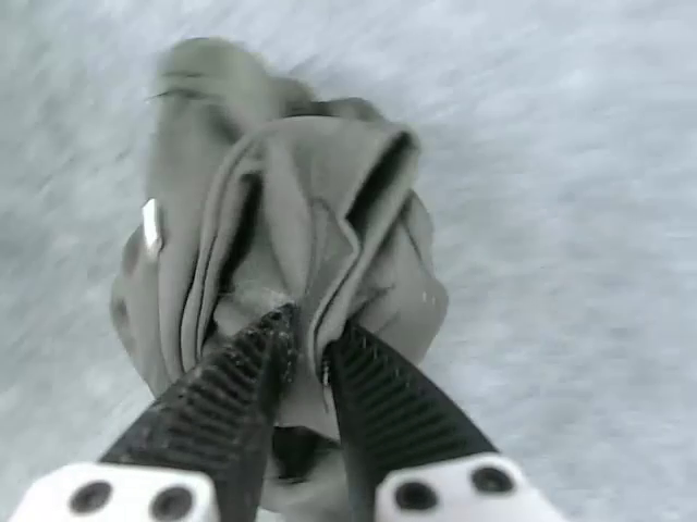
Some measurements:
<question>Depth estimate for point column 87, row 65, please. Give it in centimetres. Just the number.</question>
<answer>21.9</answer>
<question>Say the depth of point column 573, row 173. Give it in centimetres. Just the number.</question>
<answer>26.0</answer>
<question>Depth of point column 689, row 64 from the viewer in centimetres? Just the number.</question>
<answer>25.8</answer>
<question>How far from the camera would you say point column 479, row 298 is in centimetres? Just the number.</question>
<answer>26.2</answer>
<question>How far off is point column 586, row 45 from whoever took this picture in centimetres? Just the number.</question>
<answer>24.8</answer>
